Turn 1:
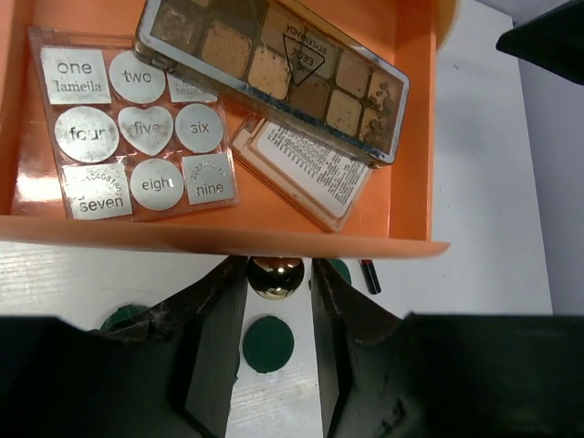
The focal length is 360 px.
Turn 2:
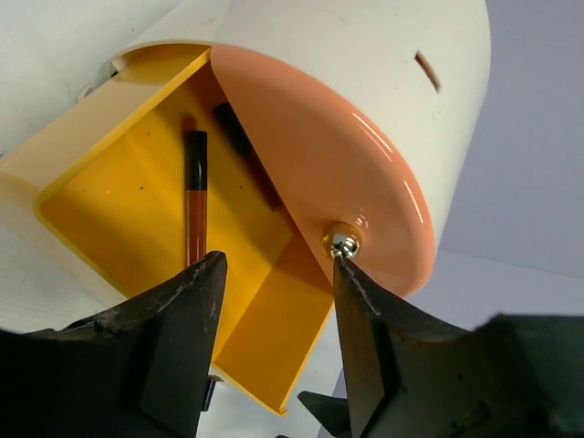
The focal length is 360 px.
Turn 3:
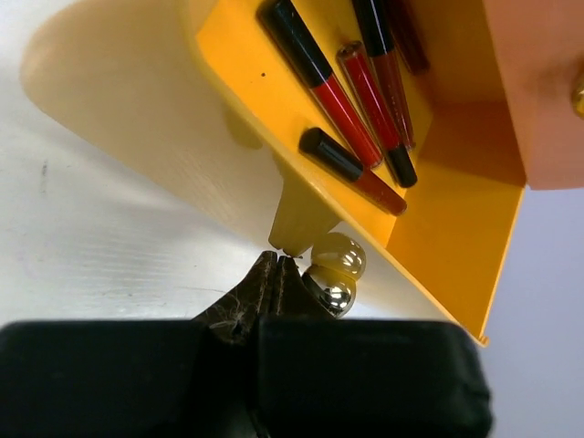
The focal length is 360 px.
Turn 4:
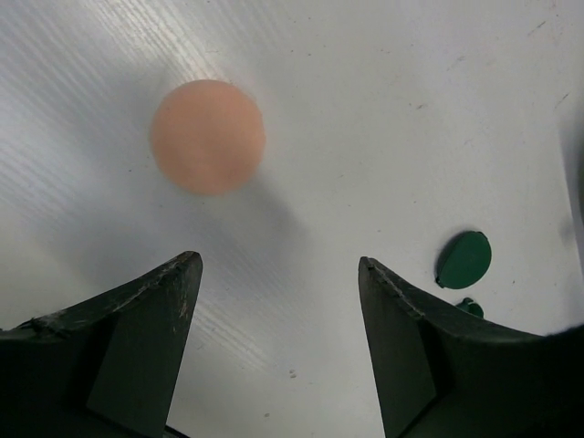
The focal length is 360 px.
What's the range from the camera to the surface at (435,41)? around 0.219 meters
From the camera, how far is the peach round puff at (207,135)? around 0.187 meters
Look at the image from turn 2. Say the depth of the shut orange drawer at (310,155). around 0.166 meters
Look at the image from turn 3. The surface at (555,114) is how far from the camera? around 0.164 meters
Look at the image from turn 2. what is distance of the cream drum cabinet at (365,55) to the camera around 0.153 meters
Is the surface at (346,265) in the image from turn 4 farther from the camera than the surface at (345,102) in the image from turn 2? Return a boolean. true
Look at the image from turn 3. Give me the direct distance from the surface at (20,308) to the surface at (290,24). around 0.194 meters
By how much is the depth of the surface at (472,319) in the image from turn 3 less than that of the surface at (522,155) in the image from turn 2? 0.262 meters
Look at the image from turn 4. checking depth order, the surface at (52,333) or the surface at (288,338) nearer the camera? the surface at (52,333)
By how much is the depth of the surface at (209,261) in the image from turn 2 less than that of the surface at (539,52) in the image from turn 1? 0.163 meters
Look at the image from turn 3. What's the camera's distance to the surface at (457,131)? around 0.252 meters
